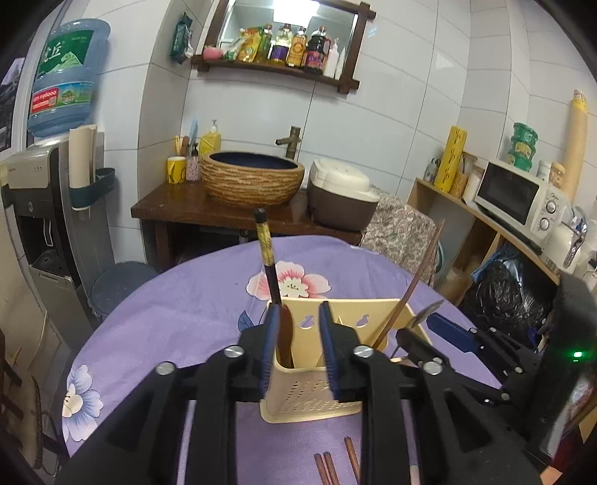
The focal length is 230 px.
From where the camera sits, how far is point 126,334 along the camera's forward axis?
0.247 m

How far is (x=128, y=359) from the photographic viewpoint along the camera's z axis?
219 mm

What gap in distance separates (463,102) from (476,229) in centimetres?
79.4

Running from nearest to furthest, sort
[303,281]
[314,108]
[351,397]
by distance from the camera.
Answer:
1. [351,397]
2. [303,281]
3. [314,108]

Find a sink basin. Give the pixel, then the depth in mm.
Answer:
(252, 179), 649 mm

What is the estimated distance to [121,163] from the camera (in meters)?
0.563

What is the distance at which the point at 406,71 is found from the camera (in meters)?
0.823

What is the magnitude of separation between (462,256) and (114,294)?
61.05 inches

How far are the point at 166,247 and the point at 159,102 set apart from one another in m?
0.546

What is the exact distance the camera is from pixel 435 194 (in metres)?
1.207

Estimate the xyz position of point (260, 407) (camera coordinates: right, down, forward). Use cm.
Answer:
(-4.6, 18.8, 22.4)

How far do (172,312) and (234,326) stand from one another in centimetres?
10.3

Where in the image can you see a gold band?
[267, 257]

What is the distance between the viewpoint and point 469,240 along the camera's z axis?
0.940 m

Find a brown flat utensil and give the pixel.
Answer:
[286,336]

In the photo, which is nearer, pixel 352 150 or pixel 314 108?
pixel 314 108

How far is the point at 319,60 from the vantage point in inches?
27.65

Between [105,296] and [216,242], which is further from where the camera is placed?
[216,242]

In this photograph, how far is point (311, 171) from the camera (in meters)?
0.750

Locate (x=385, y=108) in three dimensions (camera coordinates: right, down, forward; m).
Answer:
(0.442, -0.719, 0.941)
